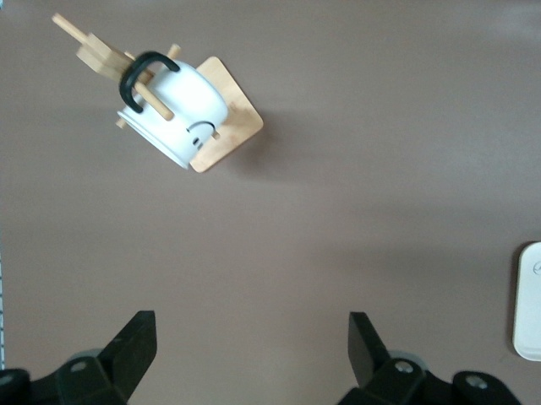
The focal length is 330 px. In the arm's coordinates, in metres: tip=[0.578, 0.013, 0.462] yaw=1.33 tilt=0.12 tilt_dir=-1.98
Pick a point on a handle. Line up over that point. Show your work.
Handle: at (150, 56)
Where the gripper would land: (296, 221)
Gap right in the picture ≈ -0.122 m
Gap up in the picture ≈ 0.198 m
Picture right, in the arm's axes = (cos(yaw), sin(yaw)) = (cos(1.33), sin(1.33)) = (0.238, 0.971)
Picture up, in the arm's axes = (-sin(yaw), cos(yaw)) = (-0.971, 0.238)
Move = gap right × picture right + gap up × picture up = -0.122 × (0.238, 0.971) + 0.198 × (-0.971, 0.238) = (-0.221, -0.071) m
Goal = tip + move = (0.578, 0.013) + (-0.221, -0.071) = (0.357, -0.058) m
Distance to move = √((-0.221)² + (-0.071)²) = 0.232 m
Lined up before the move (within 0.02 m)? 0.232 ≥ 0.02, so no
